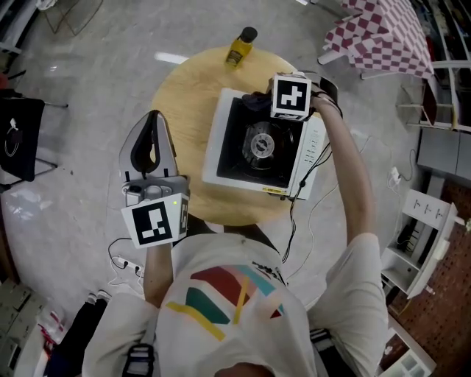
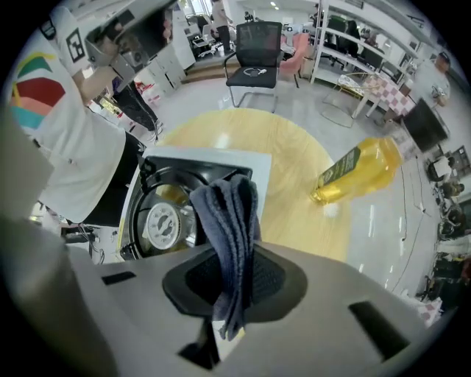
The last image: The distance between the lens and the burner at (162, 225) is 14.9 cm.
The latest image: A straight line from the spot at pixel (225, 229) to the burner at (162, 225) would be 12.8 cm long.
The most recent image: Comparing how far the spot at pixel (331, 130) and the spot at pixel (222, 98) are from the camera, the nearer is the spot at pixel (331, 130).
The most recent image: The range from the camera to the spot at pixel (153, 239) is 13.4 cm.
